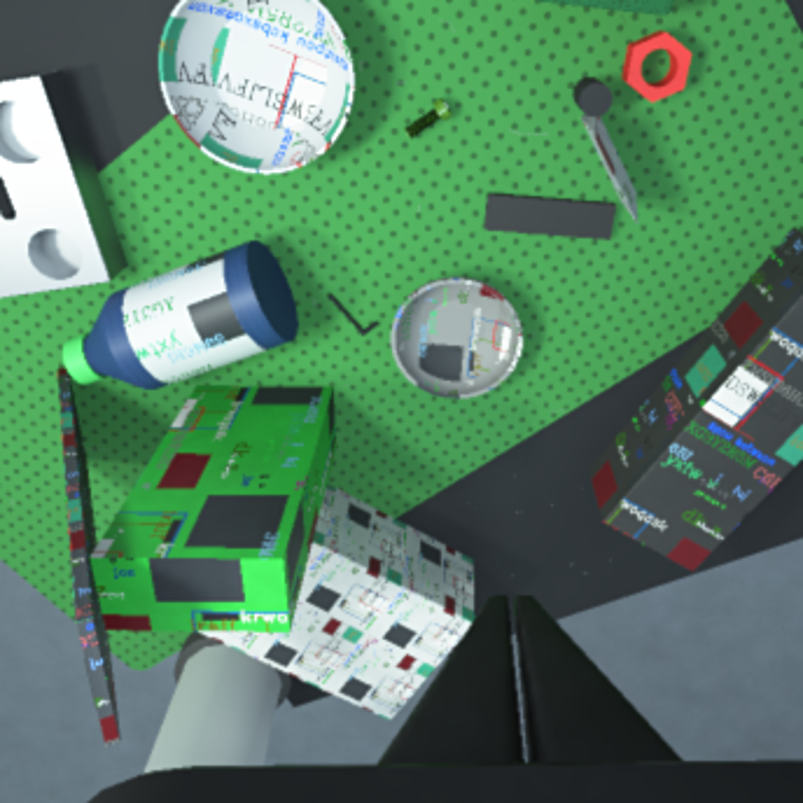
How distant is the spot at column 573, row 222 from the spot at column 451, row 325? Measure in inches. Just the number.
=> 4
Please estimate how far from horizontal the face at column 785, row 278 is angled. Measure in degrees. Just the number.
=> 90
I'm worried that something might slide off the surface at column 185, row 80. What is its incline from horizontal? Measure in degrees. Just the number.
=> 61
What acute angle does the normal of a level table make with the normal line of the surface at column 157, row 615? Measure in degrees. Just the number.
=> 0
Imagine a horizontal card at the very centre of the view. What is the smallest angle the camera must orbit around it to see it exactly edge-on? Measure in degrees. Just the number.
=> 61
